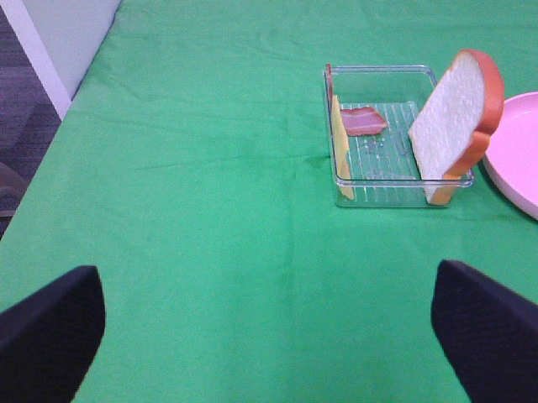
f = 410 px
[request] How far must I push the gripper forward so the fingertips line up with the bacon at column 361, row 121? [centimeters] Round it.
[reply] 41
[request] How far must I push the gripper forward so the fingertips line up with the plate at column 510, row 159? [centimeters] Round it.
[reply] 34
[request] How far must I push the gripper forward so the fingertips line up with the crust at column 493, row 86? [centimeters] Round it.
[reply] 26
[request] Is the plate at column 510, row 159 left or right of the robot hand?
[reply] right
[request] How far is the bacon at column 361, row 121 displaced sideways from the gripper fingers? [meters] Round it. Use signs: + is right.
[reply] 0.12
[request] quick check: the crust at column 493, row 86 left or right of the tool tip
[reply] right
